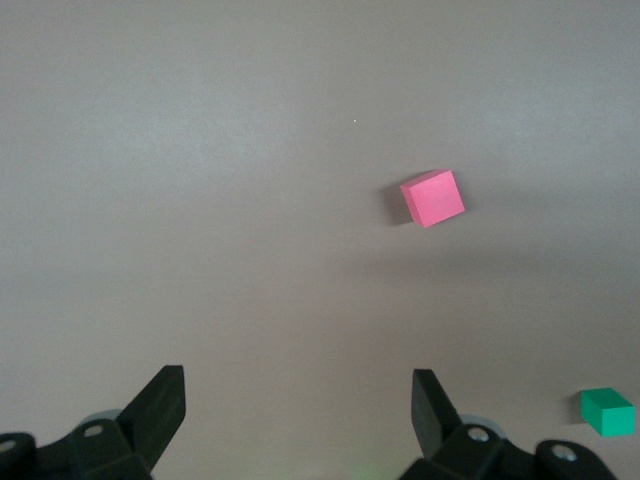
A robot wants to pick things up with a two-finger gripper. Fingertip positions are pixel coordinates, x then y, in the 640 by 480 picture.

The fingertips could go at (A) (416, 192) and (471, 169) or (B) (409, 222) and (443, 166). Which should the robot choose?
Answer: B

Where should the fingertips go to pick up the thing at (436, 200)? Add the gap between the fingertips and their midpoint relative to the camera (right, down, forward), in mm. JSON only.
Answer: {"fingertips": [[403, 208], [457, 185]], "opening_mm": 82, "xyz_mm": [151, -66, 545]}

